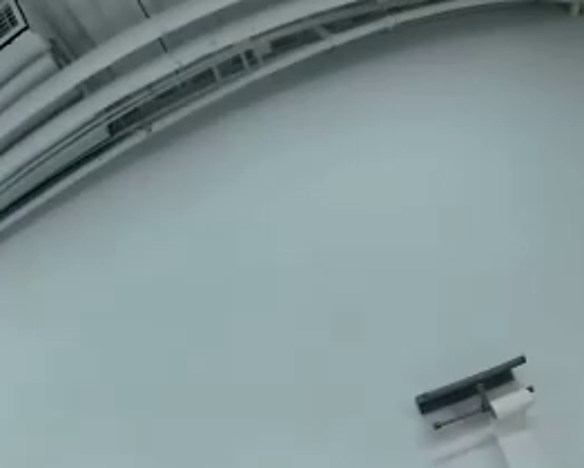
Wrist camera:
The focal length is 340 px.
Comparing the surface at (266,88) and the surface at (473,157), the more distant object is the surface at (266,88).
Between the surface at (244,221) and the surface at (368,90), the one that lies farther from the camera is the surface at (368,90).
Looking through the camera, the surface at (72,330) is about 3.5 ft away.
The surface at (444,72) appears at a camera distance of 5.1 ft.
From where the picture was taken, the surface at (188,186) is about 4.5 ft away.
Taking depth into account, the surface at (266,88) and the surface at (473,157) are 3.1 ft apart.
